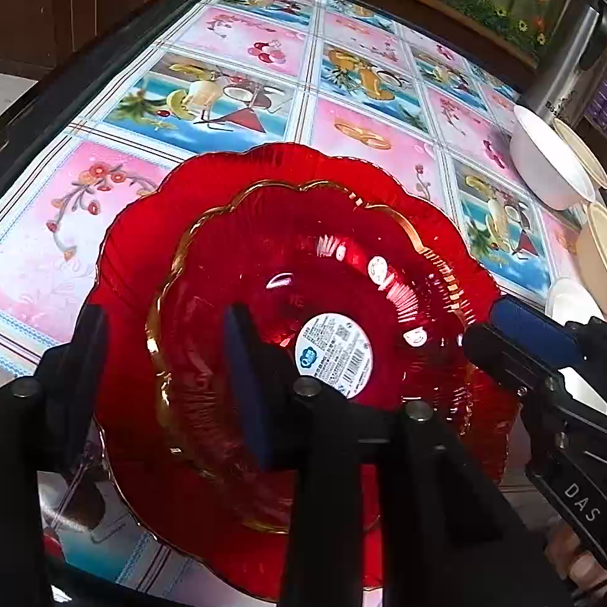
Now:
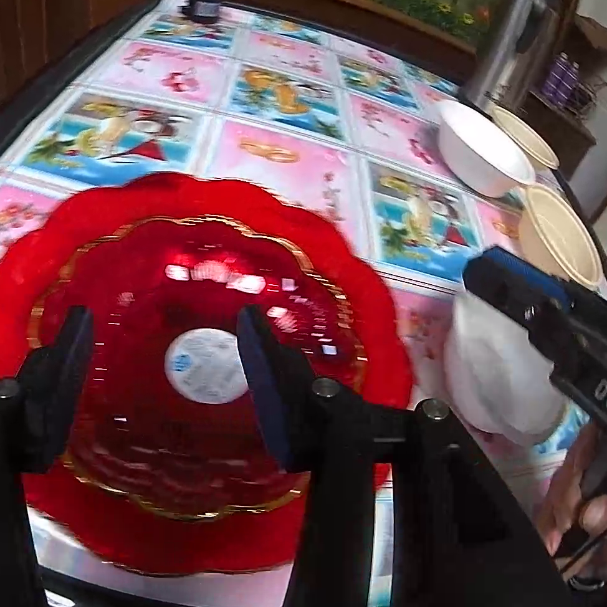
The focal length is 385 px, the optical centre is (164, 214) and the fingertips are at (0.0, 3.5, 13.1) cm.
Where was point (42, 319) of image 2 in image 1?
[165, 295]
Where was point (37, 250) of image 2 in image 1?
[154, 216]
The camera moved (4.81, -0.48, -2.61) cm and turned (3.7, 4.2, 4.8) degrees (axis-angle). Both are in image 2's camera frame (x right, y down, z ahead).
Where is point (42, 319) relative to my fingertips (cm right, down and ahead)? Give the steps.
Same point in image 1: (165, 295)
Lens distortion: too large to triangulate
Estimated depth ≈ 17.2 cm
Right of the camera ≈ -5.8 cm
Down from the camera ≈ 5.0 cm
Offset = (right, down, depth) − fingertips = (-5.8, 5.0, 17.2) − (0.0, 3.5, 13.1) = (-5.8, 1.5, 4.1) cm
Between the fingers? no
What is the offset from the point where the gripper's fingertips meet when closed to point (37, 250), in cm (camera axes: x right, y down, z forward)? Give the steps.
Same point in image 1: (154, 216)
Lens distortion: small
Corrected for the turn = (154, 216) rotated by (-3.7, -4.2, -4.8) degrees = (127, 243)
Shift in x = 127 − 37 = 90 px
Pixels from centre = 127 − 164 = -37 px
Depth = (focal length × move right − pixels from centre × move ahead) / shift = (385 × 4.81 − (-37) × (-2.61)) / 90 = (1851.85 − 96.57) / 90 = 1755.28 / 90 = 19.5 cm
Right of the camera ≈ -6.7 cm
Down from the camera ≈ 1.9 cm
Offset = (right, down, depth) − fingertips = (-6.7, 1.9, 19.5) − (0.0, 3.5, 13.1) = (-6.7, -1.6, 6.4) cm
Between the fingers? no
